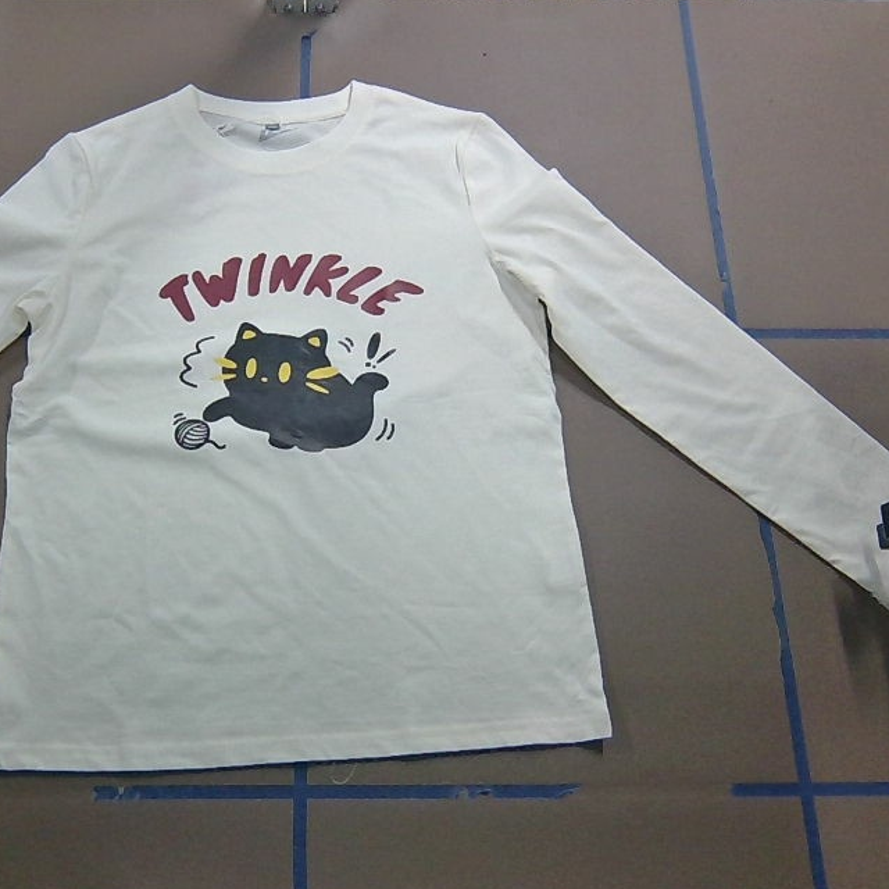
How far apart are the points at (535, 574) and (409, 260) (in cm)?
31.8
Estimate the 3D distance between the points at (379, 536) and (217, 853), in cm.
28.1
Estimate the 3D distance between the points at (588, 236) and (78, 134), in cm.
51.1
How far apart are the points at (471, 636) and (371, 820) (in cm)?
16.4
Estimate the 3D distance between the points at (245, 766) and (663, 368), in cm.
50.9
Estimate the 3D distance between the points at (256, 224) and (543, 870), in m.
0.620
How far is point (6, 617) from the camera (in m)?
0.801
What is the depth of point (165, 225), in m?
0.936
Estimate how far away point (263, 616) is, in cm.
80.4
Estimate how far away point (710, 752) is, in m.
0.772
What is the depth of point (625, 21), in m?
1.036
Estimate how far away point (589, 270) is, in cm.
92.6
